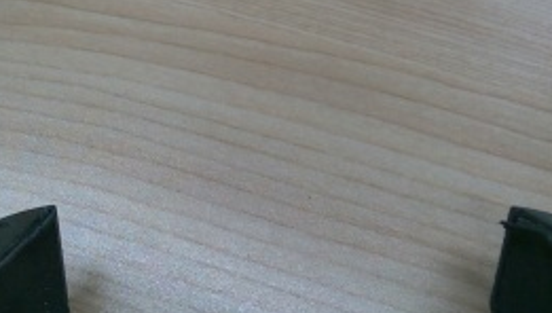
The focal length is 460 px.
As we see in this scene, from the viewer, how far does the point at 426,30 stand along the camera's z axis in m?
0.141

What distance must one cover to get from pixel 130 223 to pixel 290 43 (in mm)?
68

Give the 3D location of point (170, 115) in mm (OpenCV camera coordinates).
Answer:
(-28, -11, 119)

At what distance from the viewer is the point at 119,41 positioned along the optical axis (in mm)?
131

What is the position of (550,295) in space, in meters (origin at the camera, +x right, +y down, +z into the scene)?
(0.044, 0.023, 0.076)

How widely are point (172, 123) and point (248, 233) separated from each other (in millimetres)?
36

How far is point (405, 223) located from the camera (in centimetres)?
10.8

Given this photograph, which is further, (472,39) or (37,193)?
(472,39)

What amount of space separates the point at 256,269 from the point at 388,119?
5.3cm

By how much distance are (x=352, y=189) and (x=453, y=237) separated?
0.025 metres

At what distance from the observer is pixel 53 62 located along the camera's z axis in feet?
0.412

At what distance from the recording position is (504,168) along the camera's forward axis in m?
0.118

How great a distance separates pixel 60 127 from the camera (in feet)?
0.376

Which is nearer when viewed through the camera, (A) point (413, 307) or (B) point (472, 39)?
(A) point (413, 307)

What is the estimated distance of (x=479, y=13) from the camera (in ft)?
0.477

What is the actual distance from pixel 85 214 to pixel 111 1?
71 millimetres

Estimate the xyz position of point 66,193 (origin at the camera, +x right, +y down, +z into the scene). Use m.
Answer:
(-0.050, 0.009, 0.105)

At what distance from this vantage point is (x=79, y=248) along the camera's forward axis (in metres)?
0.099

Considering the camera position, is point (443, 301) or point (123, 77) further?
point (123, 77)

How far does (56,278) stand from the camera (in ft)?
0.250

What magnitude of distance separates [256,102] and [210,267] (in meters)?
0.046
